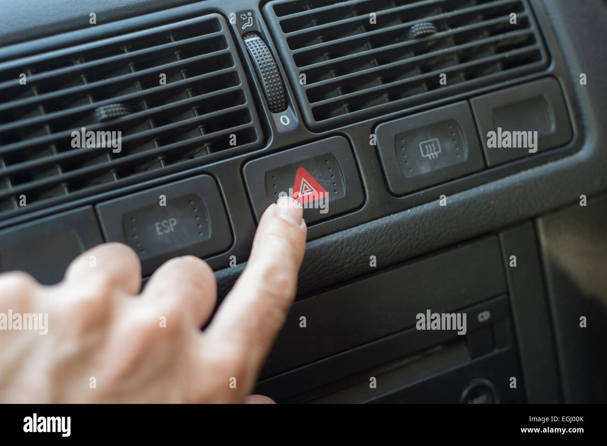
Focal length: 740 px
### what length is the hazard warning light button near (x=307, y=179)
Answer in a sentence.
It measures roughly 4.9cm.

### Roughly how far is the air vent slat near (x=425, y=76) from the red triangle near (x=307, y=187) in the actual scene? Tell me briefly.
About 7.5cm.

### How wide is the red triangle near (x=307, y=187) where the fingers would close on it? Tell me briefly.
The red triangle near (x=307, y=187): about 1.4cm.

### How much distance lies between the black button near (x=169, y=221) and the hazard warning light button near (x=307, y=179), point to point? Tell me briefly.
Just about 6.2cm.

